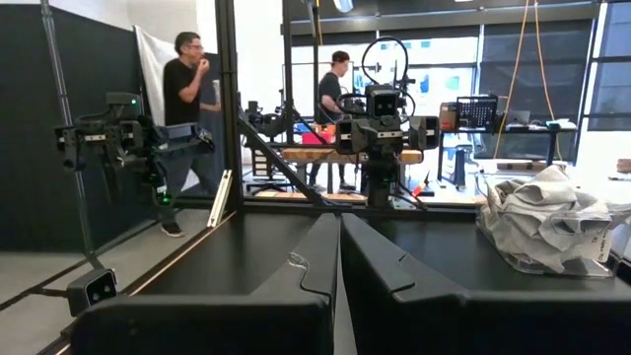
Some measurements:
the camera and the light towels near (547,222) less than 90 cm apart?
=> yep
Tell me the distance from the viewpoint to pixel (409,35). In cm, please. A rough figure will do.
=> approx. 428 cm
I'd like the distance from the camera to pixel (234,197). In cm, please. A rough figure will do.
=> approx. 80 cm
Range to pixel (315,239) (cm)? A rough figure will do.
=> approx. 8 cm
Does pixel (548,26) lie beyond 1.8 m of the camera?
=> yep
